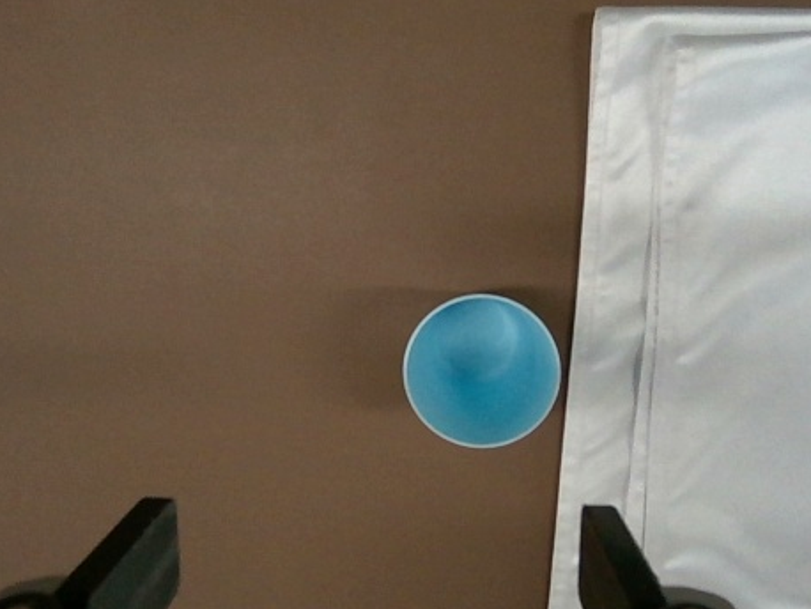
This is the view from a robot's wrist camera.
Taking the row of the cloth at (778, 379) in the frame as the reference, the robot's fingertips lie below it.
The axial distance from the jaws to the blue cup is 25 centimeters.
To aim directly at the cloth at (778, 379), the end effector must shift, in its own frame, down.
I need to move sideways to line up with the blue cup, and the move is 5 centimeters to the right.
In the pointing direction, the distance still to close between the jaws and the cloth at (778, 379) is 25 centimeters.
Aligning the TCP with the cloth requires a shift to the right.
